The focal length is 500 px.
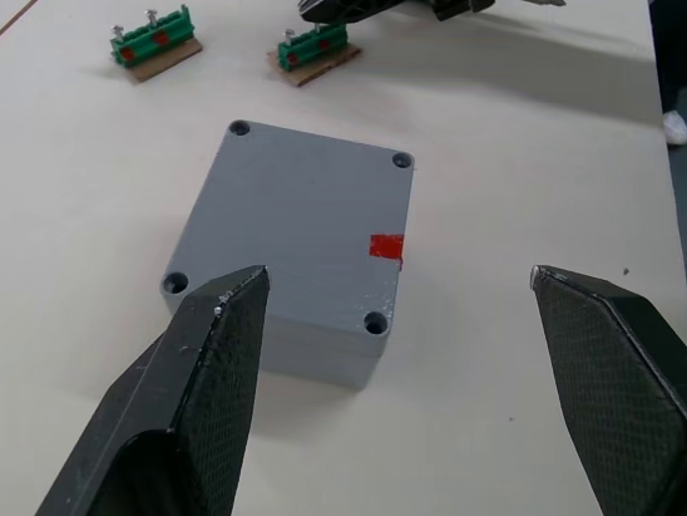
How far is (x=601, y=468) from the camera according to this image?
7.2cm

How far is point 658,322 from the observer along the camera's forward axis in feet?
0.224

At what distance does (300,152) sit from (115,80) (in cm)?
15.2

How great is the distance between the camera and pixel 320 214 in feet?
0.550

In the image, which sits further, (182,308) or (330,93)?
(330,93)

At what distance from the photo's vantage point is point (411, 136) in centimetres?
26.5

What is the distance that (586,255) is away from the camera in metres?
0.235

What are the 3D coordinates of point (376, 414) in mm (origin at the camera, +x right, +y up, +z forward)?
(13, -59, 187)

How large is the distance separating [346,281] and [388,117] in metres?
0.145

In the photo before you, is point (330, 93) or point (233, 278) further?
point (330, 93)

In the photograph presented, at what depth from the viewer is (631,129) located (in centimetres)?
28.7

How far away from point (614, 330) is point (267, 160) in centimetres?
13.5

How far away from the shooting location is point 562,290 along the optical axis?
0.085m

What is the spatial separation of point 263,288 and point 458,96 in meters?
0.230

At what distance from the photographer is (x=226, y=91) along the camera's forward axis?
0.272 meters

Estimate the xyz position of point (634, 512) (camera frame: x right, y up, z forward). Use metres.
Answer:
(0.037, -0.033, 0.063)

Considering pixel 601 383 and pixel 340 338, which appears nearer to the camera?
pixel 601 383
